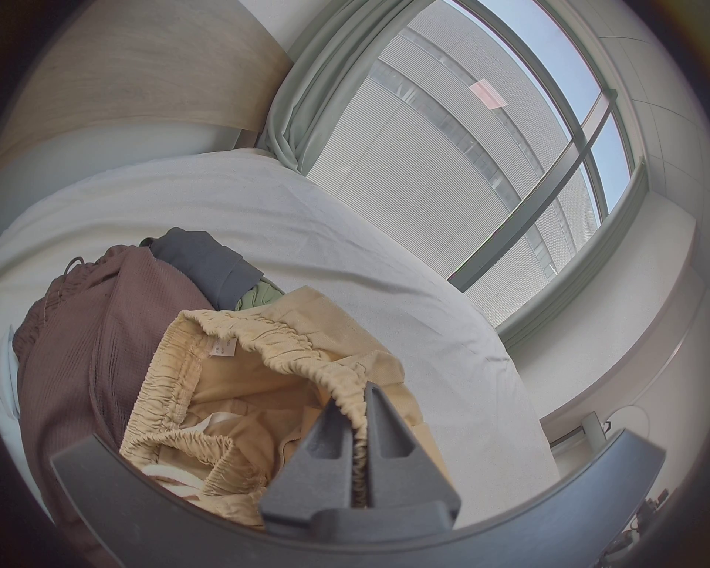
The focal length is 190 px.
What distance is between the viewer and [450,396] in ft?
1.212

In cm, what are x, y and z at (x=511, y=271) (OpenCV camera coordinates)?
(124.7, -9.8, 125.5)

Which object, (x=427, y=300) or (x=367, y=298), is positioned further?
(x=427, y=300)

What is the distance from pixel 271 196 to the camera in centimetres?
51.7

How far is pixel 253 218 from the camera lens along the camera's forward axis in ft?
1.264

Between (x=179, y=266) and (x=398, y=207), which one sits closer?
(x=179, y=266)

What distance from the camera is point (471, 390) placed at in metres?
0.433

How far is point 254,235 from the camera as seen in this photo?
34.8cm

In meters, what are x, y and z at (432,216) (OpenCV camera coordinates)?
(0.508, -0.443, 1.155)

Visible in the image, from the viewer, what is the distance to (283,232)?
41.9 centimetres

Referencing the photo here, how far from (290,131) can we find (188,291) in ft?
3.096

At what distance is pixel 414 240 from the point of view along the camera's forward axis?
1253 millimetres

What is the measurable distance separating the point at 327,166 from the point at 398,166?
1.337 feet

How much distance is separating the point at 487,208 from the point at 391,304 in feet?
3.864

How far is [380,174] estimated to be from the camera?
1014 mm

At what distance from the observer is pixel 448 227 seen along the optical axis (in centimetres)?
119.6

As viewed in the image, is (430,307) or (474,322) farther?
(474,322)

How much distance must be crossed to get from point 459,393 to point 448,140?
1241mm

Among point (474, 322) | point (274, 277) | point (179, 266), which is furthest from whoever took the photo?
point (474, 322)

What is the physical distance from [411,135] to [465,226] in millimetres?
696

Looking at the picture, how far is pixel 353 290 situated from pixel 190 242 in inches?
12.61

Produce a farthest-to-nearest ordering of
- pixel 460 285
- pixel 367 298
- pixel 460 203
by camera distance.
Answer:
pixel 460 285 > pixel 460 203 > pixel 367 298

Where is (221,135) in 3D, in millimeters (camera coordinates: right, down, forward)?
(-551, -617, 567)
